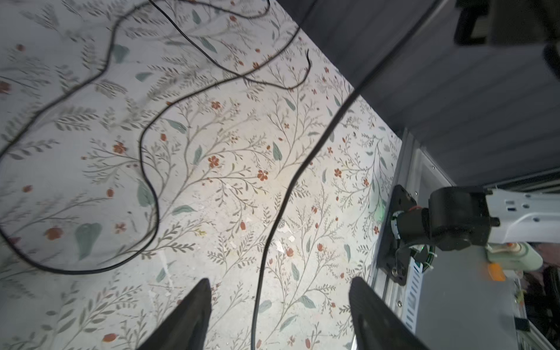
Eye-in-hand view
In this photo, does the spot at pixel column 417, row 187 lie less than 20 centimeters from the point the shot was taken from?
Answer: No.
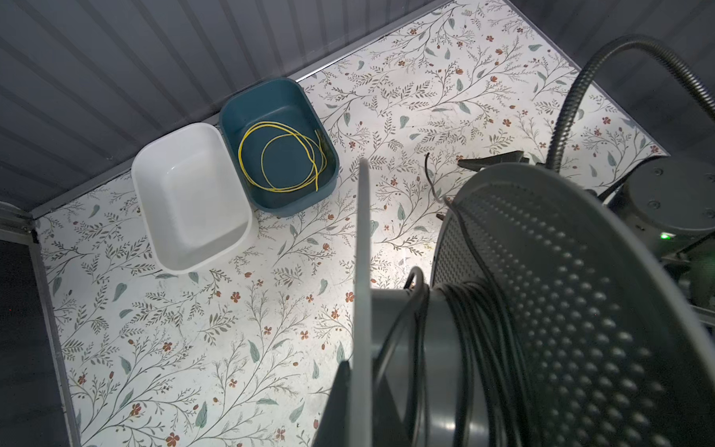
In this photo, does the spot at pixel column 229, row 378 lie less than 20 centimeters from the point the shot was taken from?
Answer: No.
